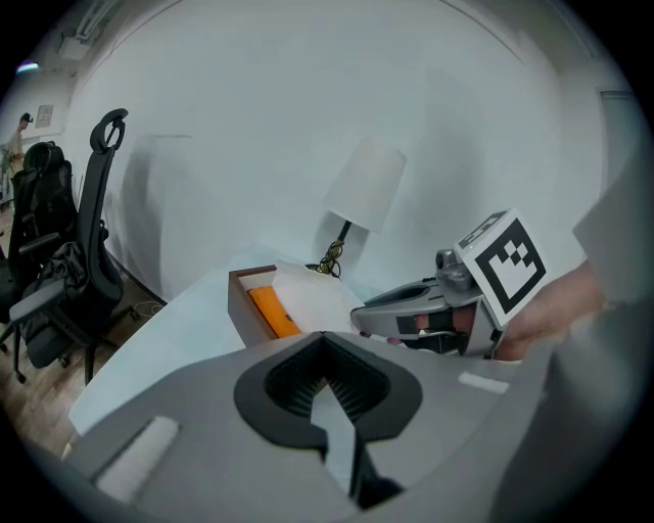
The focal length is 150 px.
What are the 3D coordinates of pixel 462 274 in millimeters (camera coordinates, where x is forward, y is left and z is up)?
(110, -120, -12)

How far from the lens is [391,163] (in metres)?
0.262

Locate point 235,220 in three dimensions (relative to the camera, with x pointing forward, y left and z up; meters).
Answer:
(0.496, 0.324, 0.146)

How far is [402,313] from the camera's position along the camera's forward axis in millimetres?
128

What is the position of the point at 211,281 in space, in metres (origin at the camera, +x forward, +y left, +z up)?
(0.298, 0.258, -0.046)

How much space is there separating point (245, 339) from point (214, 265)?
51.6cm

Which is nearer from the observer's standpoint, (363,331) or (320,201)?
(363,331)

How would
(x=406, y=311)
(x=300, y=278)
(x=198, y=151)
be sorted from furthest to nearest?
(x=198, y=151) > (x=300, y=278) > (x=406, y=311)

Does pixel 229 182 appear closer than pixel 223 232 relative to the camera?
Yes

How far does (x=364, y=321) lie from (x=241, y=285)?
0.564ft

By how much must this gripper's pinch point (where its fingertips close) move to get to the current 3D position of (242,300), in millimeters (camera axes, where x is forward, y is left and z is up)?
(83, 123, -2)

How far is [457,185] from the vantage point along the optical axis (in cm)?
37.7

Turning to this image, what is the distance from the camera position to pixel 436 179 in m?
0.383

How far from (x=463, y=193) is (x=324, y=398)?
655 millimetres

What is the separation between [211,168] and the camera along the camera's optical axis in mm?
423

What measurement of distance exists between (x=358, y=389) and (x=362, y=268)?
474 millimetres

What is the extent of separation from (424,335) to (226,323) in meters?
0.297

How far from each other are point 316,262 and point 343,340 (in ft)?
1.457

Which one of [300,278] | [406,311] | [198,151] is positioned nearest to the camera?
[406,311]

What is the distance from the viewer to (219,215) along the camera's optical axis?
491 millimetres

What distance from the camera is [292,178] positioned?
432 mm

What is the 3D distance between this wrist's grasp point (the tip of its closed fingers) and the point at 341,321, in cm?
7.7

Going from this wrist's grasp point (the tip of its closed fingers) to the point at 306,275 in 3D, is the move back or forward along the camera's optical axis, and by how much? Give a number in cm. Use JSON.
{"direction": "forward", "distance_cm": 10.2}

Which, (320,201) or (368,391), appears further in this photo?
(320,201)

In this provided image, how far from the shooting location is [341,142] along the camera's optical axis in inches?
14.95

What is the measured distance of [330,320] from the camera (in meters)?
0.188

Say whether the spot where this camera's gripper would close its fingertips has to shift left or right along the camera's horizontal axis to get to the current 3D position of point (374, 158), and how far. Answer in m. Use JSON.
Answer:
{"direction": "right", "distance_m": 0.086}
